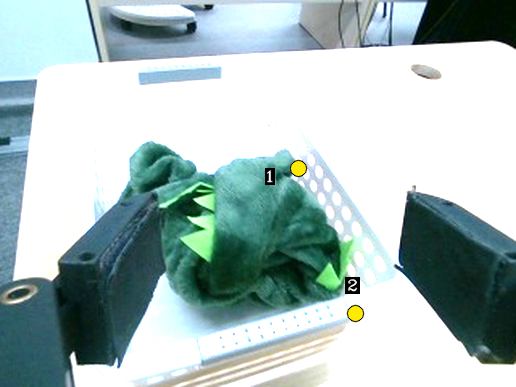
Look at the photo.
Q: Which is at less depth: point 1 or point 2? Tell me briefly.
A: That would be point 2.
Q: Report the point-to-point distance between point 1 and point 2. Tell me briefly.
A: ~14.6 cm
